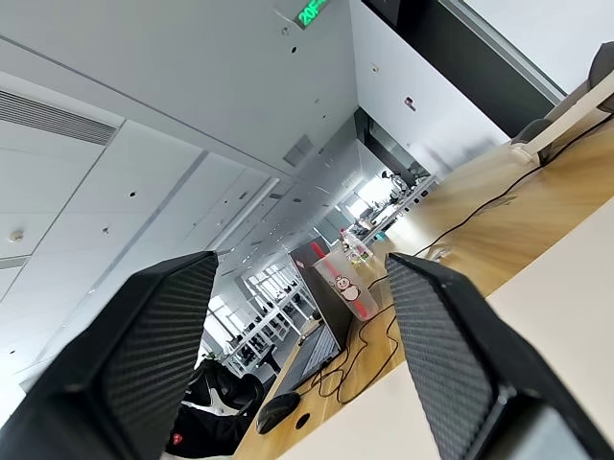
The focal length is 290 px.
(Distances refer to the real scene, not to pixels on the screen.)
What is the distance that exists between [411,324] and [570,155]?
65.3 centimetres

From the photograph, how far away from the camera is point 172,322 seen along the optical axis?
0.073m

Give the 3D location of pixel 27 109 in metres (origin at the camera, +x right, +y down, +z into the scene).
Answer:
(-1.544, -0.749, 1.571)

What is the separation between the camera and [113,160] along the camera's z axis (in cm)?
224.8

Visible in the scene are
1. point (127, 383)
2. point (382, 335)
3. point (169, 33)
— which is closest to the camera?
point (127, 383)

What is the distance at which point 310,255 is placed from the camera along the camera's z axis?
0.683 m

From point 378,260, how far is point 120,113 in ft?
6.319

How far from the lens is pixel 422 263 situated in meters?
0.082

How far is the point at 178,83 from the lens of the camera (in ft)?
6.776

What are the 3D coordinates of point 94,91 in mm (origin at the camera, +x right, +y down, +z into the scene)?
(-1240, -897, 1685)

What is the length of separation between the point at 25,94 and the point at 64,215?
105.2 cm

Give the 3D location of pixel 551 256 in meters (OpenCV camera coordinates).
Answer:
(0.270, 0.012, 0.323)

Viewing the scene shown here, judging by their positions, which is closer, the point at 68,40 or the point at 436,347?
the point at 436,347

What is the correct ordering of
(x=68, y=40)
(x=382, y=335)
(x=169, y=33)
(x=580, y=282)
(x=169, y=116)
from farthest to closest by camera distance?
(x=169, y=116) → (x=169, y=33) → (x=68, y=40) → (x=382, y=335) → (x=580, y=282)

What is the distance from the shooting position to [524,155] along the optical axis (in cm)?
57.8

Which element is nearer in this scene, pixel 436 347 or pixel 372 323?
pixel 436 347

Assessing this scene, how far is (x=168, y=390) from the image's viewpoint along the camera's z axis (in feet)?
0.235

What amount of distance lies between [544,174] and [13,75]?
2.122 m

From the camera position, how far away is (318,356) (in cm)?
69.7

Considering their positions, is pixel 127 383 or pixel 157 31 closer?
pixel 127 383

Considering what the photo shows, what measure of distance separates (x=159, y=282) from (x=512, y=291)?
1.222 feet

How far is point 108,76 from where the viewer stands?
1.686 m

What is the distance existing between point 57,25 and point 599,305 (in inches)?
82.33
